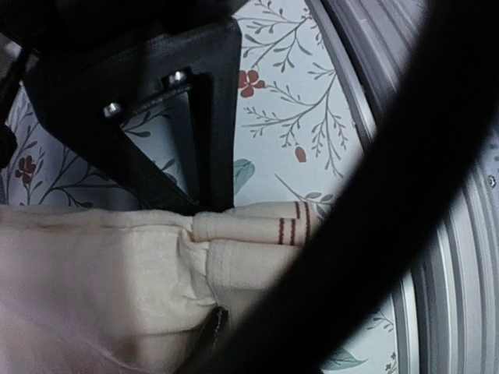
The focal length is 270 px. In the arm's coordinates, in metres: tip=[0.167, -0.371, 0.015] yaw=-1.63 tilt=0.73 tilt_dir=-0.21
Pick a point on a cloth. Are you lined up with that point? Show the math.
Cloth: pixel (115, 286)
Spot straight below the gripper: (244, 310)
Error right in the picture ≈ -0.050 m
Error up in the picture ≈ 0.011 m
Picture right, in the arm's axes = (cos(yaw), sin(yaw)) = (cos(-1.63), sin(-1.63)) = (-0.059, -0.998)
Picture up, in the arm's axes = (-sin(yaw), cos(yaw)) = (0.998, -0.059)
Move = error right · picture right + error up · picture up = -0.050 · (-0.059, -0.998) + 0.011 · (0.998, -0.059) = (0.014, 0.049) m
Goal = tip + move = (0.167, -0.371) + (0.014, 0.049) = (0.181, -0.322) m
Distance to move = √(0.014² + 0.049²) = 0.051 m
Lined up (within 0.02 m)? 0.051 ≥ 0.02, so no
